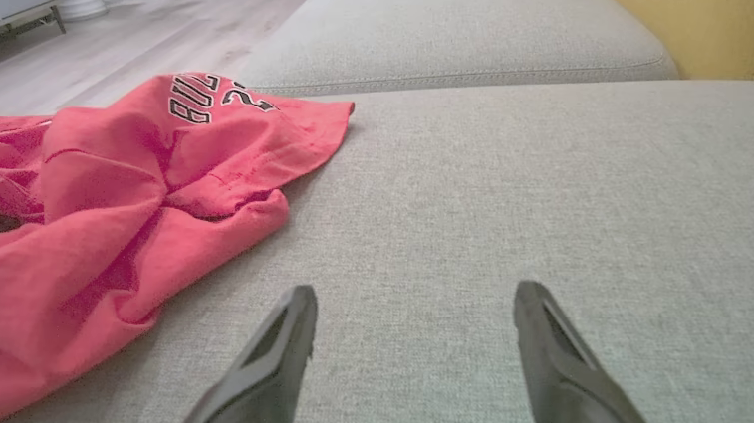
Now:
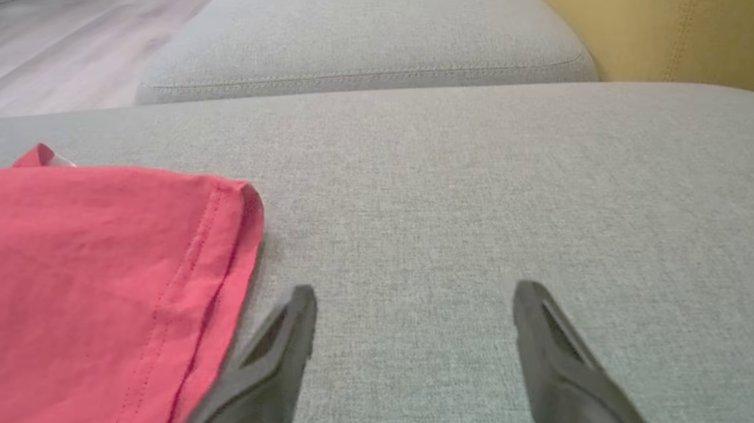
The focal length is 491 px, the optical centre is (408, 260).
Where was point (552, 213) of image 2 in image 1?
[658, 192]
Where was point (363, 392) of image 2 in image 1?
[494, 337]
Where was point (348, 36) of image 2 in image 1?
[431, 39]
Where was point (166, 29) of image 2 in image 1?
[241, 41]
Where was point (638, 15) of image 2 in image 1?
[724, 16]
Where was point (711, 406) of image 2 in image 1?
out of view
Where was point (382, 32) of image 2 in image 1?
[465, 35]
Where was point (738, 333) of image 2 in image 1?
out of view
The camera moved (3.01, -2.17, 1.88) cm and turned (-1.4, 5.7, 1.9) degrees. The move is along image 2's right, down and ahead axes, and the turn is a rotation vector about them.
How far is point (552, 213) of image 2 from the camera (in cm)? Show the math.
Match in image 1: (658, 192)
Lens distortion: small
Corrected for the turn = (658, 192) rotated by (1.4, -5.7, -1.9) degrees = (598, 176)
Parallax in x = 598 - 552 = 46 px
Pixels from centre = 598 - 408 = 190 px
Depth = (focal length * move right - pixels from centre * move ahead) / parallax = (491 * 3.01 - 190 * 1.88) / 46 = (1477.91 - 357.2) / 46 = 1120.71 / 46 = 24.4 cm
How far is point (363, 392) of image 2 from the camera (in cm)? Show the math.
Match in image 1: (494, 337)
Lens distortion: small
Corrected for the turn = (494, 337) rotated by (1.4, -5.7, -1.9) degrees = (446, 322)
Parallax in x = 446 - 363 = 83 px
Pixels from centre = 446 - 408 = 38 px
Depth = (focal length * move right - pixels from centre * move ahead) / parallax = (491 * 3.01 - 38 * 1.88) / 83 = (1477.91 - 71.44) / 83 = 1406.47 / 83 = 16.9 cm
